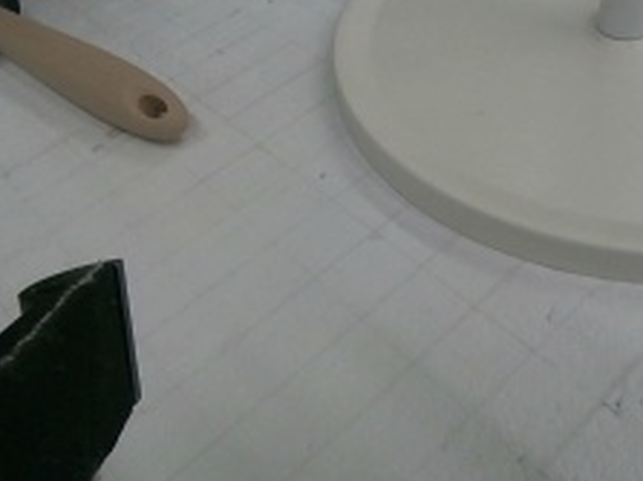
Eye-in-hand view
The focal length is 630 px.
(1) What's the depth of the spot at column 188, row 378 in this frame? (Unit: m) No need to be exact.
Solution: 0.16
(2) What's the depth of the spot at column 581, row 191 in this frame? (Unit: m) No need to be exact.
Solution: 0.17
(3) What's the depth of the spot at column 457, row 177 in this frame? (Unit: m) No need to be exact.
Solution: 0.18
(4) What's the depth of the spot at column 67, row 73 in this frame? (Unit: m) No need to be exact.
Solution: 0.24
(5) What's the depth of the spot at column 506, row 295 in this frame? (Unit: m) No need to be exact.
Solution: 0.17
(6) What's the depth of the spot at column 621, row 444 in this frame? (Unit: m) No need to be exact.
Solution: 0.14
